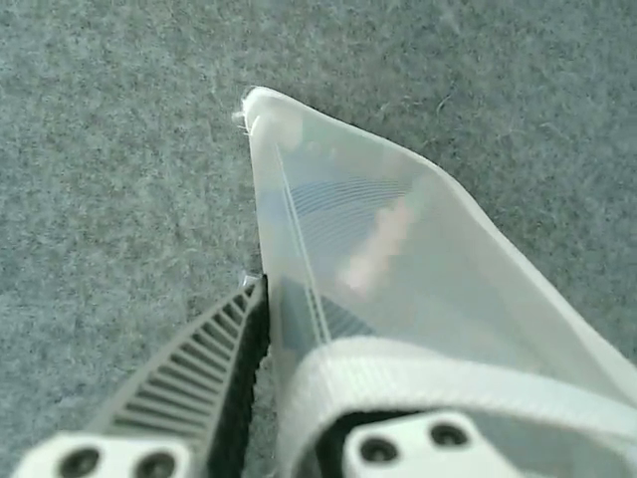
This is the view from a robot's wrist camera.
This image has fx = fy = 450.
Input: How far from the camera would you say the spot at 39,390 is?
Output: 245 millimeters
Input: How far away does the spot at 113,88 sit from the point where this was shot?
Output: 240 millimeters
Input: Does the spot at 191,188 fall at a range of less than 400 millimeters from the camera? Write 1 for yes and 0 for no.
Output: 1
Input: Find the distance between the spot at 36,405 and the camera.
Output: 245 millimeters
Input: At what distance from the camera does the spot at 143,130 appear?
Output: 245 millimeters
